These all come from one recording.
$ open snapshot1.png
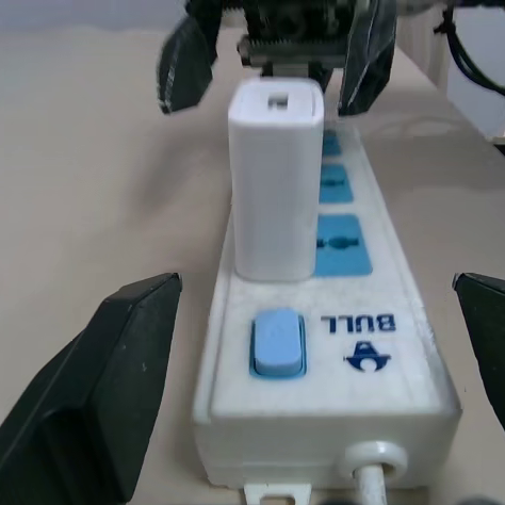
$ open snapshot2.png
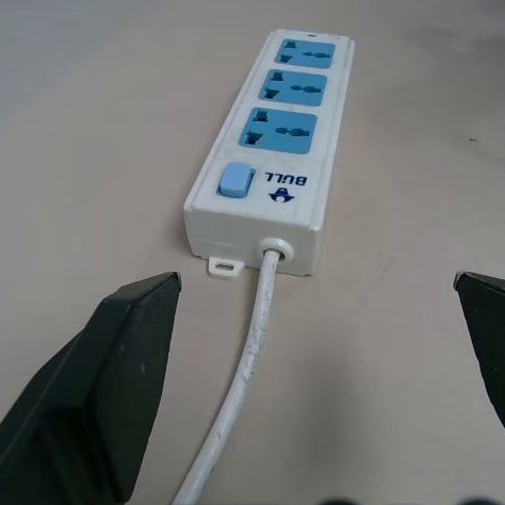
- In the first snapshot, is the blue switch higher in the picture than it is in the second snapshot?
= no
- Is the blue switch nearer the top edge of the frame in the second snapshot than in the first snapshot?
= yes
